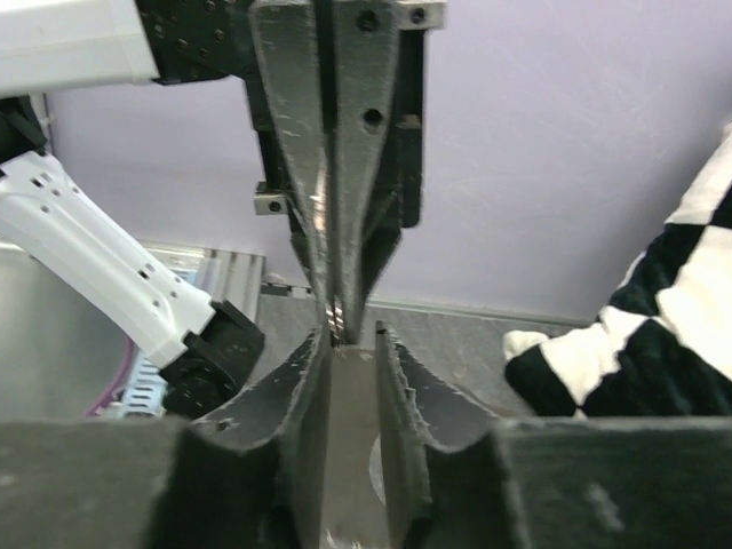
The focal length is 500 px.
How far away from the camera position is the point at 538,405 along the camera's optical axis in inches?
24.31

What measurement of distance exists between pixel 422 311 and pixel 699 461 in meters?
0.72

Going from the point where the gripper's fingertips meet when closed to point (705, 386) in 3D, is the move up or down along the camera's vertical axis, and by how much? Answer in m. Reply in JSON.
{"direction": "down", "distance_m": 0.091}

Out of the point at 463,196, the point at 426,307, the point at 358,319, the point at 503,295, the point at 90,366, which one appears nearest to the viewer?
the point at 358,319

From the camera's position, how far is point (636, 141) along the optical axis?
2.306 ft

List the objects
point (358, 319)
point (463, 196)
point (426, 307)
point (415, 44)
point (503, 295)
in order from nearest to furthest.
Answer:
point (358, 319) → point (415, 44) → point (463, 196) → point (426, 307) → point (503, 295)

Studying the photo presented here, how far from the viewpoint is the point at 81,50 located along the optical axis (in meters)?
0.28

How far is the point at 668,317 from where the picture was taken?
53.7 centimetres

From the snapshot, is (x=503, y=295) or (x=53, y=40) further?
(x=503, y=295)

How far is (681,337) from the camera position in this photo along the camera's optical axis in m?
0.51

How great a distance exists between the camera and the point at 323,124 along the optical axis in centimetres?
17.8

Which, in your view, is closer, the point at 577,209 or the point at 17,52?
the point at 17,52

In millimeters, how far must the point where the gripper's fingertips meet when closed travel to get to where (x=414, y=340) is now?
560

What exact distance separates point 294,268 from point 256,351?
33.1 centimetres

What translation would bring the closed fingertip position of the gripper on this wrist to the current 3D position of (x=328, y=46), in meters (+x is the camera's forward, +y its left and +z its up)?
(0.025, 0.009, 0.098)

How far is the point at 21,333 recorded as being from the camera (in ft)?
1.82

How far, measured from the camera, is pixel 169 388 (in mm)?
432

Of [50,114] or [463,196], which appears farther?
[463,196]

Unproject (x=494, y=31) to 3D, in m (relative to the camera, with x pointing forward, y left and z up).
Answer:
(0.598, -0.155, 0.294)

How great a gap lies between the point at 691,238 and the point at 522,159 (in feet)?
0.78

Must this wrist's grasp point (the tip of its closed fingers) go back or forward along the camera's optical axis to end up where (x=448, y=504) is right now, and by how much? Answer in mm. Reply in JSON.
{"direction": "back", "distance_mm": 104}

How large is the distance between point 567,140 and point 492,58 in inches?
6.53

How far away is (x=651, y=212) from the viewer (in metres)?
0.78

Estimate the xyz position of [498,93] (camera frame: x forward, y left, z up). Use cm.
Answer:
(64.5, -17.2, 23.6)

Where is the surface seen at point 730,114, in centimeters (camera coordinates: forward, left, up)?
(69.0, -50.6, 22.2)

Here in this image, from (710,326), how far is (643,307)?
0.245 feet

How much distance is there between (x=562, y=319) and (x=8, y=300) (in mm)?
850
